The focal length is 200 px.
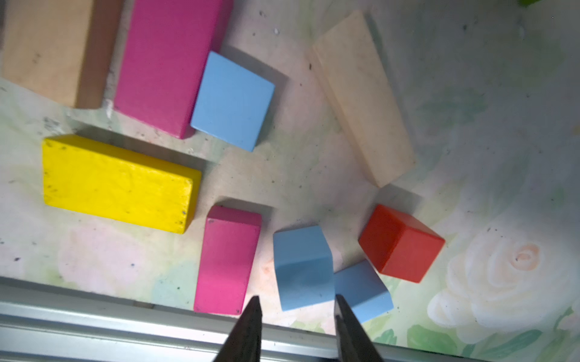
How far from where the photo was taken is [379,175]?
10.9cm

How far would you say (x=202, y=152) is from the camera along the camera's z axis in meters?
0.107

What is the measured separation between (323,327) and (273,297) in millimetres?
50

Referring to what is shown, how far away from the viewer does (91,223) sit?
0.364 feet

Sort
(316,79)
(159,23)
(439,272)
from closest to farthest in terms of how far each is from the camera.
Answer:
(159,23) < (316,79) < (439,272)

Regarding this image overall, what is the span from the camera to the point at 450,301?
17.0 cm

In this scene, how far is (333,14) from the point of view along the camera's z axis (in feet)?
0.313

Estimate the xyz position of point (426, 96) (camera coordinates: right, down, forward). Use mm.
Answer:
(74, -47, 113)

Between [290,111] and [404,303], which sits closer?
[290,111]

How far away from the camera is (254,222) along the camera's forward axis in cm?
11.0

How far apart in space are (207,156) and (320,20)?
82 millimetres

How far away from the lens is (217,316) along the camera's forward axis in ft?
0.501

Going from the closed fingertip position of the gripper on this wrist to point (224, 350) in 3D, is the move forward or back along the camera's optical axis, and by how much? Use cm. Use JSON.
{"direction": "back", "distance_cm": 3.1}

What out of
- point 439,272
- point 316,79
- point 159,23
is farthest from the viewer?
point 439,272

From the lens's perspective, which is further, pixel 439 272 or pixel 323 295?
pixel 439 272

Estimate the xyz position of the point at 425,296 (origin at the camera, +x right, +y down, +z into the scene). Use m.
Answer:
(0.106, 0.082, 0.163)

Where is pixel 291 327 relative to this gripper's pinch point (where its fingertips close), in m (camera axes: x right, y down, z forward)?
(-0.002, 0.048, 0.059)

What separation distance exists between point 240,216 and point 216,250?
0.80 inches

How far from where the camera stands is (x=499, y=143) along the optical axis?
129 millimetres

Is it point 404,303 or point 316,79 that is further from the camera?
point 404,303

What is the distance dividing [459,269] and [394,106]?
14.0cm

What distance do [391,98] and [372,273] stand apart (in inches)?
3.80

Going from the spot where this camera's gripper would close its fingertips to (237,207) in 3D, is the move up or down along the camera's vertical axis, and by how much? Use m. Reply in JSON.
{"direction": "up", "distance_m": 0.040}

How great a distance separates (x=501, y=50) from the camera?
0.111m

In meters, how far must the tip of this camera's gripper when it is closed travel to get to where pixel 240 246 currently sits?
0.039

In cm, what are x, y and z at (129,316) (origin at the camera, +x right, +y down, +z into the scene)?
(-10.8, 8.0, 13.4)

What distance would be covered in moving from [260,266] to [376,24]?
0.464 feet
